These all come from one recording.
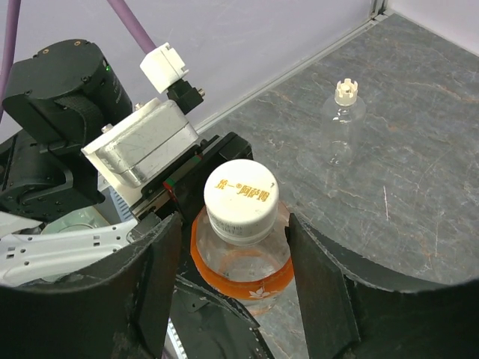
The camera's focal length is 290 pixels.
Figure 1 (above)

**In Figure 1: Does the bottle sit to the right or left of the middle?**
right

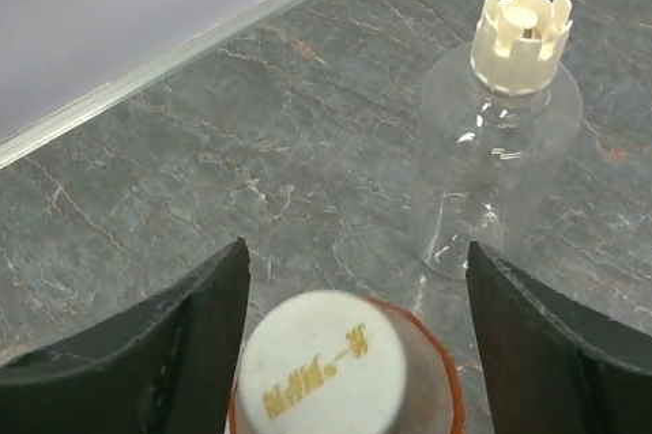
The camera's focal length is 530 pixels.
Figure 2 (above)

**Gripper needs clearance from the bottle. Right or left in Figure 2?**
left

